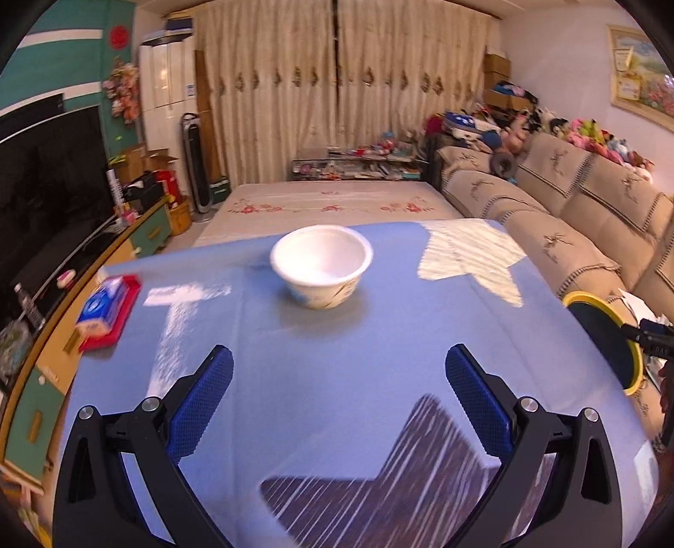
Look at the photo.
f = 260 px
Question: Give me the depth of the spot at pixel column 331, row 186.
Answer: 210.6 centimeters.

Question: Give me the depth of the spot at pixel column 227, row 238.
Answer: 143.4 centimeters.

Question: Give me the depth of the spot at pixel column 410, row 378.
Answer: 19.4 centimeters.

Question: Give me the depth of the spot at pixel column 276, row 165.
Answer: 247.1 centimeters.

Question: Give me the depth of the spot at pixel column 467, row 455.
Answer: 13.7 centimeters.

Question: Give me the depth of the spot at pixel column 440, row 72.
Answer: 190.7 centimeters.

